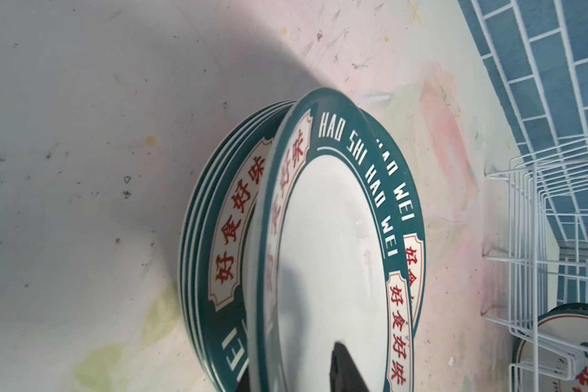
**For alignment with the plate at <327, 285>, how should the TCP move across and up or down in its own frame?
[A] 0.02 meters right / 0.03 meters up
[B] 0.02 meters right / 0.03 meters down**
[B] 0.02 meters right / 0.03 meters down

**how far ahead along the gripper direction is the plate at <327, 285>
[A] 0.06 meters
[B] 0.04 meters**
[A] 0.06 meters

